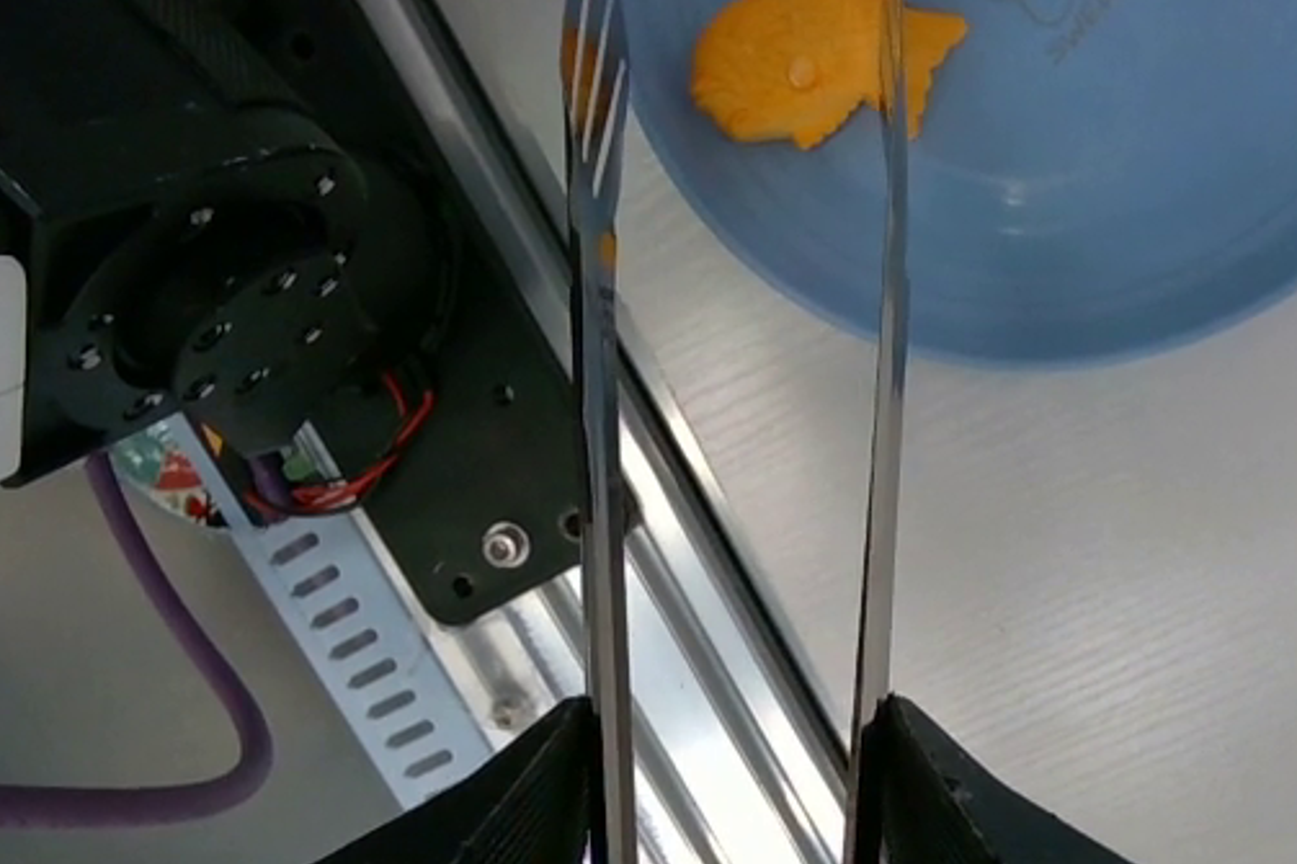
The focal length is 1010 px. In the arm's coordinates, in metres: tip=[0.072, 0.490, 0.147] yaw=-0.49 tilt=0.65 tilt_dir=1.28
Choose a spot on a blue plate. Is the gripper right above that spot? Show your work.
Blue plate: at (1166, 127)
Going straight down, the gripper lands at: (812, 536)
Error right in the picture ≈ 0.081 m
Error up in the picture ≈ 0.102 m
Picture right, in the arm's axes = (cos(yaw), sin(yaw)) = (cos(-0.49), sin(-0.49)) = (0.882, -0.471)
Picture up, in the arm's axes = (-sin(yaw), cos(yaw)) = (0.471, 0.882)
Move = error right × picture right + error up × picture up = 0.081 × (0.882, -0.471) + 0.102 × (0.471, 0.882) = (0.119, 0.052) m
Goal = tip + move = (0.072, 0.490) + (0.119, 0.052) = (0.191, 0.542) m
Length of the move = √(0.119² + 0.052²) = 0.130 m
Lined up (within 0.02 m)? 0.130 ≥ 0.02, so no
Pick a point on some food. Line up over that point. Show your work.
Food: at (785, 68)
Going straight down, the gripper lands at: (812, 536)
Error right in the picture ≈ -0.007 m
Error up in the picture ≈ 0.113 m
Picture right, in the arm's axes = (cos(yaw), sin(yaw)) = (cos(-0.49), sin(-0.49)) = (0.882, -0.471)
Picture up, in the arm's axes = (-sin(yaw), cos(yaw)) = (0.471, 0.882)
Move = error right × picture right + error up × picture up = -0.007 × (0.882, -0.471) + 0.113 × (0.471, 0.882) = (0.047, 0.103) m
Goal = tip + move = (0.072, 0.490) + (0.047, 0.103) = (0.119, 0.593) m
Length of the move = √(0.047² + 0.103²) = 0.113 m
Lined up to begin with (within 0.02 m)? 0.113 ≥ 0.02, so no
